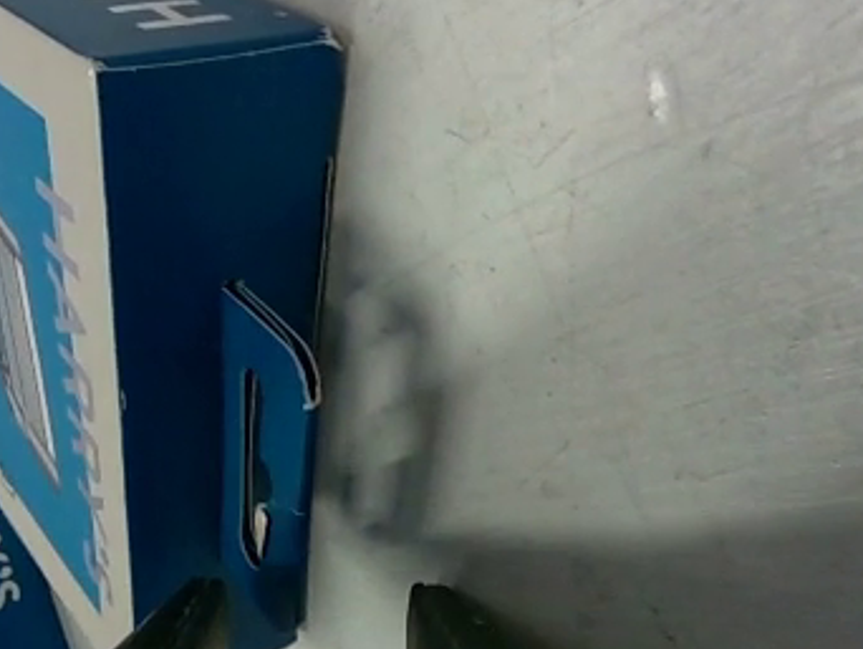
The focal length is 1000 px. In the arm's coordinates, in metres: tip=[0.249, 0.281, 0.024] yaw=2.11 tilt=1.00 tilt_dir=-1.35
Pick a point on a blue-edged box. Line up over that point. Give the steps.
Blue-edged box: at (76, 130)
Where the gripper would land: (300, 591)
Error right in the picture ≈ -0.021 m
Error up in the picture ≈ 0.066 m
Picture right, in the arm's axes = (cos(yaw), sin(yaw)) = (cos(2.11), sin(2.11)) = (-0.513, 0.858)
Picture up, in the arm's axes = (-sin(yaw), cos(yaw)) = (-0.858, -0.513)
Move = error right * picture right + error up * picture up = -0.021 * (-0.513, 0.858) + 0.066 * (-0.858, -0.513) = (-0.046, -0.052) m
Target = tip + move = (0.249, 0.281) + (-0.046, -0.052) = (0.203, 0.229) m
Distance to move = sqrt((-0.046)^2 + (-0.052)^2) = 0.069 m
Already lined up (within 0.02 m)? 0.069 >= 0.02, so no
